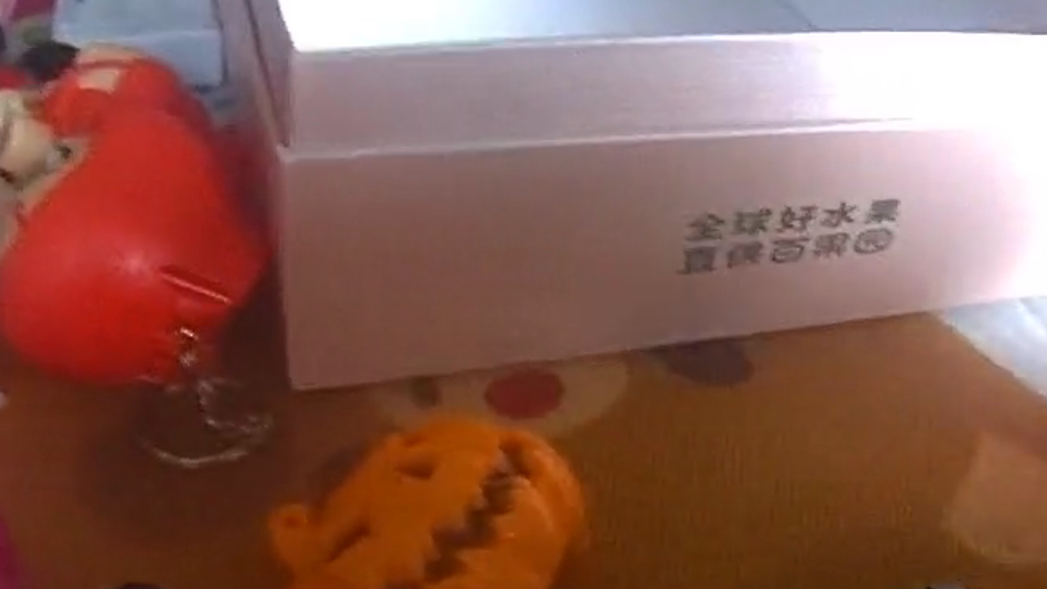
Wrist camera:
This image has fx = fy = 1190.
Suppose the red toy at (x=118, y=230) is to be moved into the orange pumpkin toy at (x=428, y=580)'s column of the photo. Is the needed shift toward the left?
Answer: no
If the orange pumpkin toy at (x=428, y=580) drifted to the left in the image and the red toy at (x=118, y=230) didn't move, would the two get closer horizontally?
Answer: yes
Which of the orange pumpkin toy at (x=428, y=580) or the red toy at (x=118, y=230) sits with a smaller gap to the image's lower border?
Answer: the orange pumpkin toy
